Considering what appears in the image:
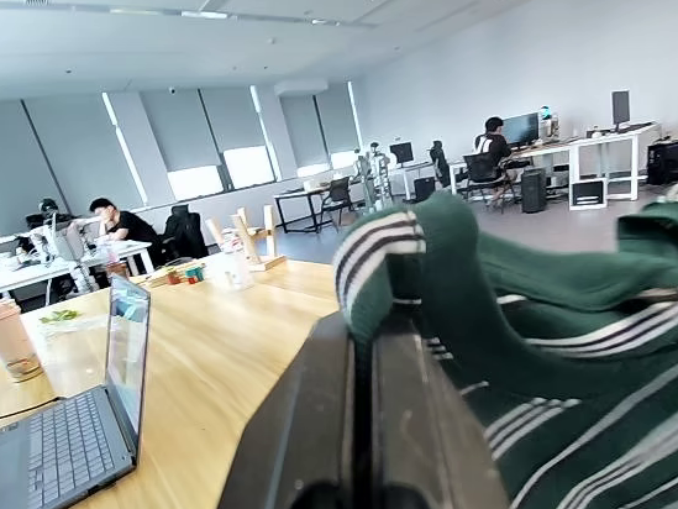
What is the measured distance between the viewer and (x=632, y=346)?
88mm

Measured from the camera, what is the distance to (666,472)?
90 mm

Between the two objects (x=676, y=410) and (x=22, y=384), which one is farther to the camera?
(x=22, y=384)

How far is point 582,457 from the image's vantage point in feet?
0.30

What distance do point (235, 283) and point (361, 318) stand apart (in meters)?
1.05

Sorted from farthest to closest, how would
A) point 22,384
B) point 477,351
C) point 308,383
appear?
point 22,384, point 477,351, point 308,383

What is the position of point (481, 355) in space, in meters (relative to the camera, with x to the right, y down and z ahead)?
(0.034, 0.024, 0.087)

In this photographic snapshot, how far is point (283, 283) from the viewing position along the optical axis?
1024mm

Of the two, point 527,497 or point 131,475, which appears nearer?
point 527,497

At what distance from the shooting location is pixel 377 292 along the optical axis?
74 millimetres

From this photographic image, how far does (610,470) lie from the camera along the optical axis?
0.09m

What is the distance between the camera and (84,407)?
1.866 feet

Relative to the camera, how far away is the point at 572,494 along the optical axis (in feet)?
0.31

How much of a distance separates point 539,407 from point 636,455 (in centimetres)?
2.9

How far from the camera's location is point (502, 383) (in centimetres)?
9.0

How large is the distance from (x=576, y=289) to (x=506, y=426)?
4.1 cm

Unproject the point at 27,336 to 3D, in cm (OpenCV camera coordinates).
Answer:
(-65.2, 17.3, 79.8)

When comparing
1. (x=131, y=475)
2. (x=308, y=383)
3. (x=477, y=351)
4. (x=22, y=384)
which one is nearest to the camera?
(x=308, y=383)

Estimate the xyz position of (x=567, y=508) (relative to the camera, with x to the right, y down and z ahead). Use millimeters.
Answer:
(61, 68, 93)

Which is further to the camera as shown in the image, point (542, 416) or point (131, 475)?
point (131, 475)

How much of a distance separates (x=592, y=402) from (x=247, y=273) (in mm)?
1056

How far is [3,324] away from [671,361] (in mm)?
1014

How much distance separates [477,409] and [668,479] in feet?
0.17
